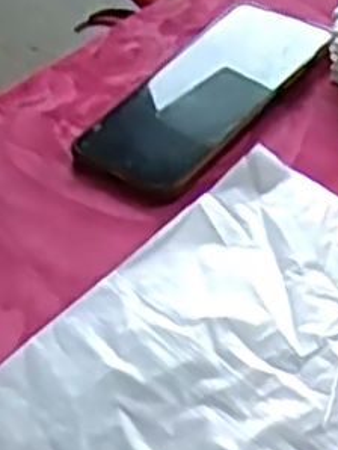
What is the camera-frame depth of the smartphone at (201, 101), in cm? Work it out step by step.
Edge pixels: (117, 179), (289, 15)
Physical size across the line of sight: about 13.9 cm
Size in pixels = sqrt((289 - 117)^2 + (179 - 15)^2) = 238 px
Focal length: about 910 px
Depth = focal length * physical size / size in pixels = 910 * 13.9 / 238 = 53.1 cm
